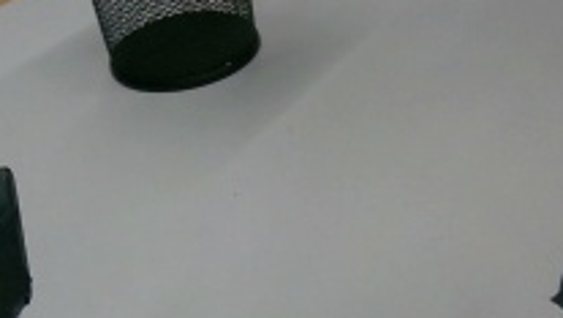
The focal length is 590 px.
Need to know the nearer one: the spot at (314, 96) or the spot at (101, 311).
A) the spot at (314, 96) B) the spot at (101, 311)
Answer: B
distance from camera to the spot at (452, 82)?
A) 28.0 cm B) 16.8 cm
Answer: A
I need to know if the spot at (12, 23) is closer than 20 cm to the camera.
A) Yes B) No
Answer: B
